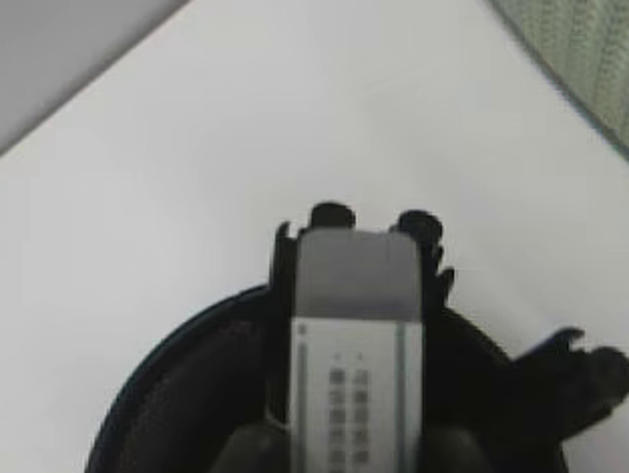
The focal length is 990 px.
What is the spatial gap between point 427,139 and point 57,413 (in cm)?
13.2

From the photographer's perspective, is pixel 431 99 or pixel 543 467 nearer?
pixel 543 467

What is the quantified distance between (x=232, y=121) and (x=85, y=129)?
45 millimetres

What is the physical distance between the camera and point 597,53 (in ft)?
0.816

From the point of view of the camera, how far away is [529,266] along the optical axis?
0.914 feet

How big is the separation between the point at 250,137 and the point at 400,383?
0.193 metres

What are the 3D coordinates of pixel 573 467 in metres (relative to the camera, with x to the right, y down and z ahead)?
(0.068, 0.061, 0.259)

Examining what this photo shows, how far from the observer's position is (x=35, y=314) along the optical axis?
0.942ft

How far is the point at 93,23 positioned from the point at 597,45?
147 millimetres

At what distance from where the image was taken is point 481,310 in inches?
10.85

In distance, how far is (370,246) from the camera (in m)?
0.128

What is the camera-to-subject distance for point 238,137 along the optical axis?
301 millimetres

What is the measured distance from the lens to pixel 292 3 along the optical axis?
1.036ft

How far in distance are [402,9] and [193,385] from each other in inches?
6.63

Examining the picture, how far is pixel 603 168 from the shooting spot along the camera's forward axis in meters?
0.287

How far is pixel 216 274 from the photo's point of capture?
28.6cm

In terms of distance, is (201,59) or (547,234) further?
(201,59)

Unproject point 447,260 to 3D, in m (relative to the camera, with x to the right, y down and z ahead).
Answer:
(0.038, 0.007, 0.282)

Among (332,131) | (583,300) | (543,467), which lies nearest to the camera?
(543,467)

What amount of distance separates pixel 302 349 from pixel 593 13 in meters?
0.152

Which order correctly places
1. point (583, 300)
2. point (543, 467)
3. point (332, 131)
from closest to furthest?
point (543, 467) < point (583, 300) < point (332, 131)

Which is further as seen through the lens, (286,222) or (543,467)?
(286,222)

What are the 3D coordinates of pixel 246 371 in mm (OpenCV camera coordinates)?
(-13, 26, 190)
